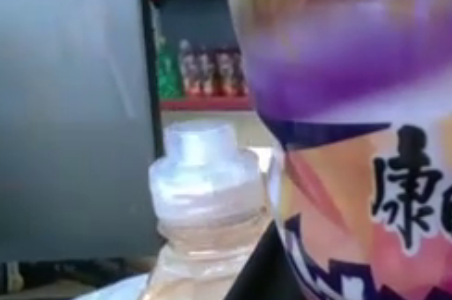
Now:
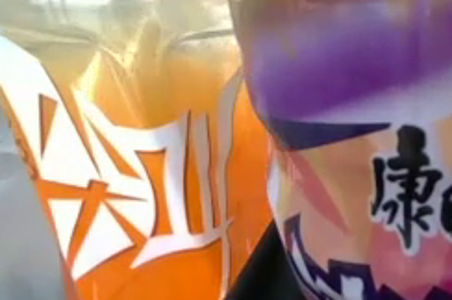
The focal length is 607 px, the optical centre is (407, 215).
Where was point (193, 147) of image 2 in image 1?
out of view
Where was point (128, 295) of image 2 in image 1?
out of view
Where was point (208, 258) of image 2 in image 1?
out of view
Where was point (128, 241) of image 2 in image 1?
out of view
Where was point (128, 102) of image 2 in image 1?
out of view
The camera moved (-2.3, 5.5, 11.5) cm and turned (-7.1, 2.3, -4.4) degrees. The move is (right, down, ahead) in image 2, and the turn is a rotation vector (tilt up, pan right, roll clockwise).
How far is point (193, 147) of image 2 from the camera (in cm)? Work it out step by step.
Same point in image 1: out of view, so can't triangulate
Depth ≈ 10.3 cm
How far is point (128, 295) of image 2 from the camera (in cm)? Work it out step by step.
Same point in image 1: out of view, so can't triangulate
Depth ≈ 11.2 cm
